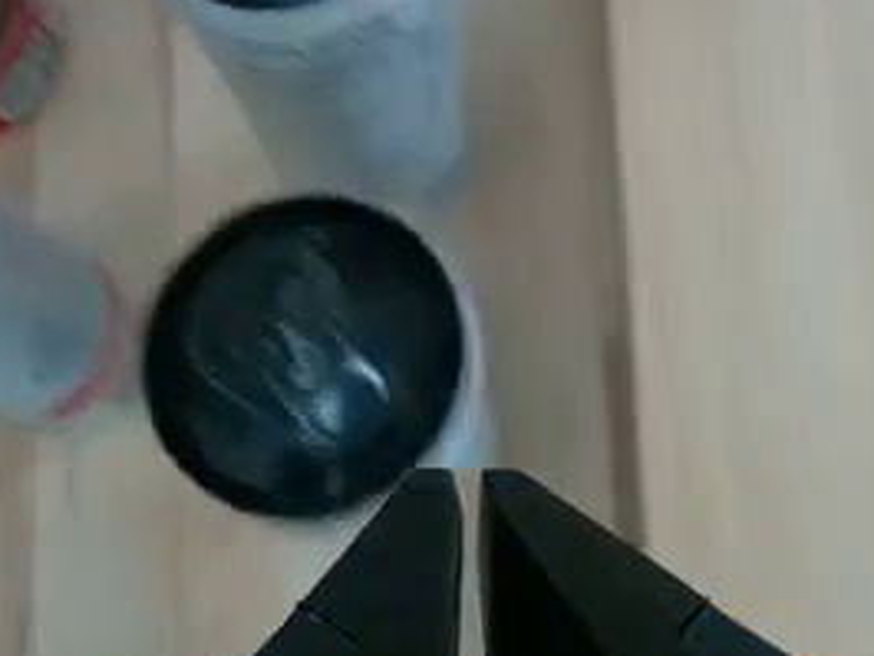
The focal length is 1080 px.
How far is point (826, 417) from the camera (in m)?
0.268
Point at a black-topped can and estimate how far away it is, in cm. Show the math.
Location: (301, 357)
Edges: (191, 473), (422, 242)
Span in pixels = √((422 - 191)² + (473 - 242)²) = 327 px
True span ≈ 5.3 cm
Distance from the camera = focal length · true span / span in pixels = 1080 · 5.3 / 327 = 17.5 cm
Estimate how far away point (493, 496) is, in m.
0.097
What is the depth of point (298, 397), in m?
0.173
